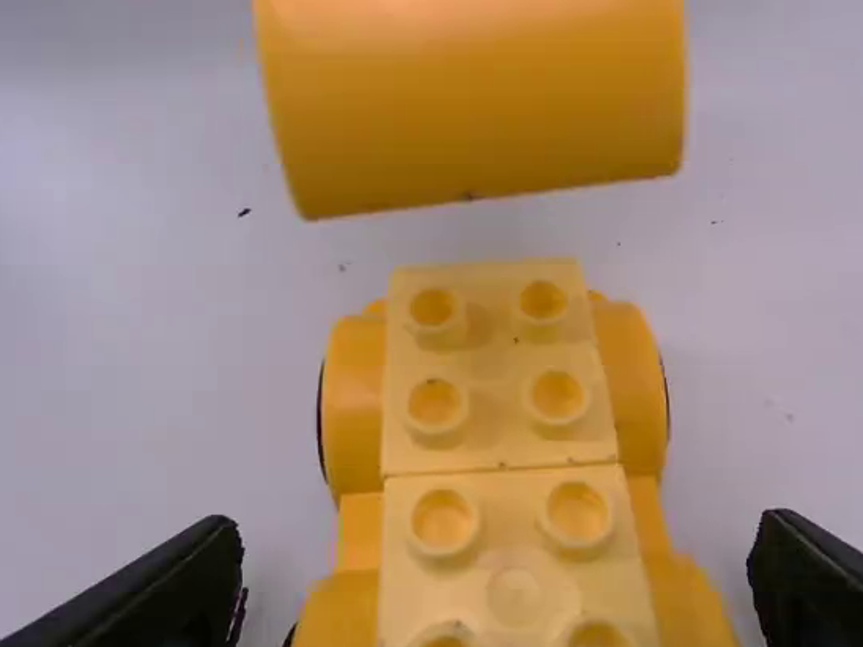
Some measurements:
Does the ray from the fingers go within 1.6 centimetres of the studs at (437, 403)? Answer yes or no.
No
